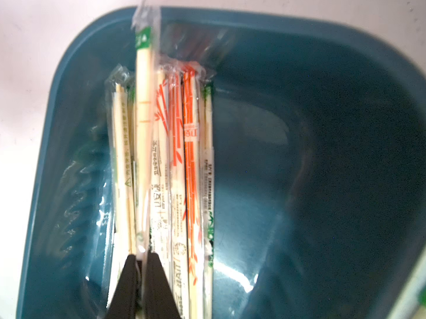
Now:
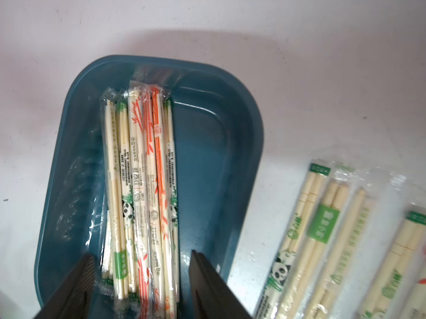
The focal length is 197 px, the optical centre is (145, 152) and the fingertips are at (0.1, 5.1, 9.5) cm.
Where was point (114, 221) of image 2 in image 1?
[124, 252]
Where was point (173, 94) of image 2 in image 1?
[216, 77]
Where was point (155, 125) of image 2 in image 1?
[187, 124]
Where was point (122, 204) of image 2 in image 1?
[134, 231]
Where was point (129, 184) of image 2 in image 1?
[145, 205]
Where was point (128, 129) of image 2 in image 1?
[146, 128]
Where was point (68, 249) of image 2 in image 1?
[62, 280]
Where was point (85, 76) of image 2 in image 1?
[83, 44]
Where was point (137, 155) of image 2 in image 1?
[159, 167]
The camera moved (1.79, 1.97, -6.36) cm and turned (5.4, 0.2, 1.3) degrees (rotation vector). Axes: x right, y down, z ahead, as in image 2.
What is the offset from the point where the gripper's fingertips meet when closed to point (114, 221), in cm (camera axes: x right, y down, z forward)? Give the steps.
In image 1: (124, 252)
Lens distortion: small
Without the rotation = (124, 252) rotated by (-5.4, -0.2, -1.3) degrees = (125, 277)
Shift in y = 277 - 221 = 56 px
Pixels from centre = 277 - 152 = 125 px
Depth = (focal length × move down - pixels from centre × move ahead) / shift = (197 × 1.97 - 125 × (-6.36)) / 56 = (388.09 - (-795)) / 56 = 1183.09 / 56 = 21.1 cm
Right of the camera ≈ -3.3 cm
Down from the camera ≈ 6.9 cm
Offset = (right, down, depth) - fingertips = (-3.3, 6.9, 21.1) - (0.1, 5.1, 9.5) = (-3.4, 1.8, 11.6) cm
Is that point where the fingertips would close? no
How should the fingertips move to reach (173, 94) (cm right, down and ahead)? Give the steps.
In image 1: (216, 77)
Lens distortion: small
Without the rotation = (216, 77) rotated by (-5.4, -0.2, -1.3) degrees = (212, 96)
Shift in x = 212 - 173 = 39 px
Pixels from centre = 212 - 145 = 67 px
Depth = (focal length × move right - pixels from centre × move ahead) / shift = (197 × 1.79 - 67 × (-6.36)) / 39 = (352.63 - (-426.12)) / 39 = 778.75 / 39 = 20.0 cm
Right of the camera ≈ 2.9 cm
Down from the camera ≈ -5.5 cm
Offset = (right, down, depth) - fingertips = (2.9, -5.5, 20.0) - (0.1, 5.1, 9.5) = (2.8, -10.6, 10.5) cm
Is that point where the fingertips would close? no
